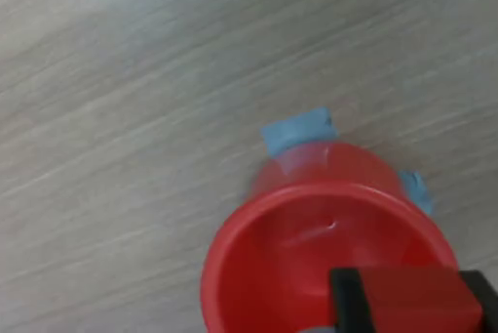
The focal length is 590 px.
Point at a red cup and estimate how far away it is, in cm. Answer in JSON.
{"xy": [328, 206], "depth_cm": 28.1}
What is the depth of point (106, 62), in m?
0.28
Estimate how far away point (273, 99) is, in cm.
27.8
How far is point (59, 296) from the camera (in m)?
0.31
